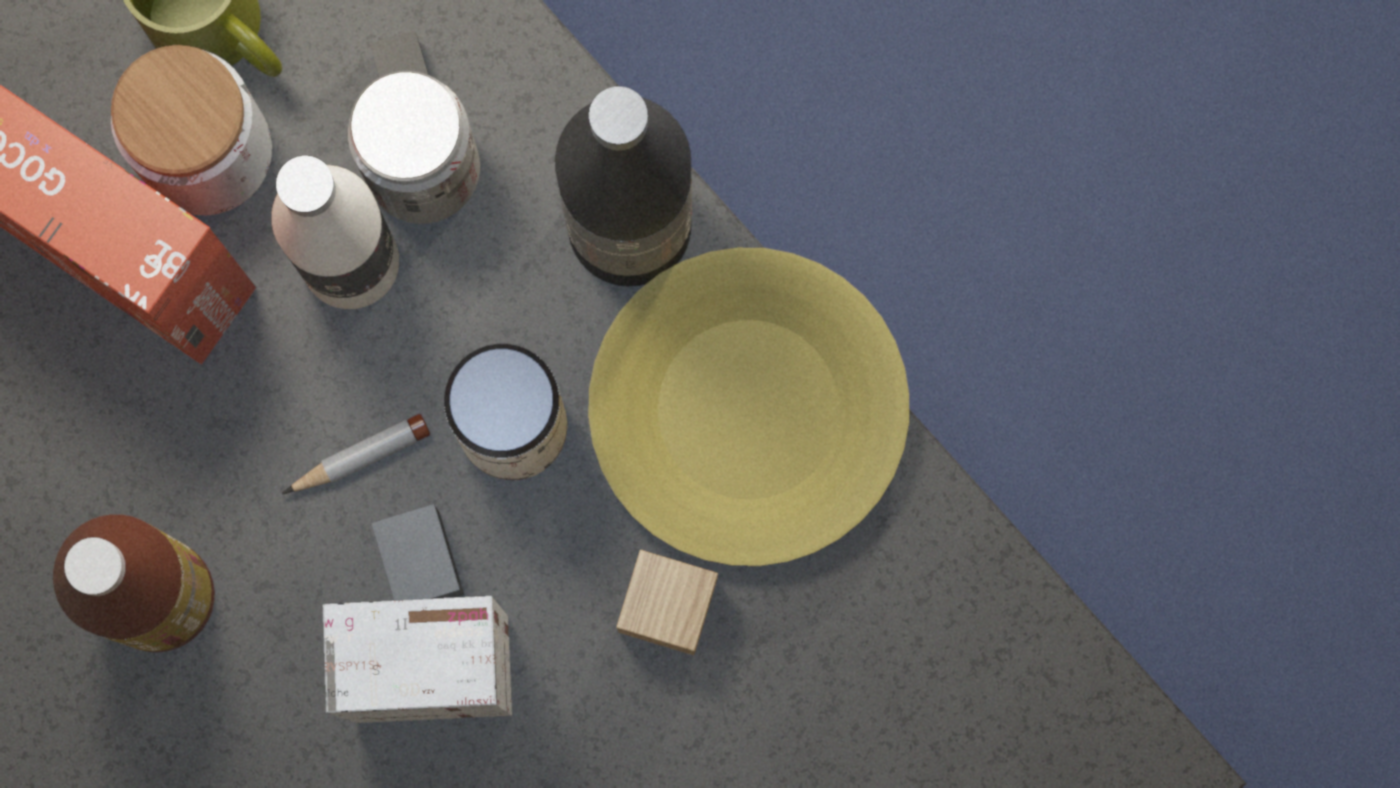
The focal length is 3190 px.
| closest to lens, the point at (776, 242) or the bottle at (334, 233) | The bottle at (334, 233). |
| true distance the point at (776, 242) to the mug at (212, 34) | 0.9 metres. |
| further back: the point at (865, 281) or the marker at (364, 453) | The point at (865, 281). |
| the point at (948, 198) rearward offset from the mug at (212, 34) | 0.8 metres. |
| the point at (1287, 667) farther than the point at (875, 427) by | 0.8 metres. |
| lens-to-point at (256, 379) distance | 1.9 metres. |
| distance from the bottle at (334, 233) to the marker at (364, 453) | 0.2 metres. |
| d(the point at (1287, 667), the point at (875, 427)) | 0.9 metres. |
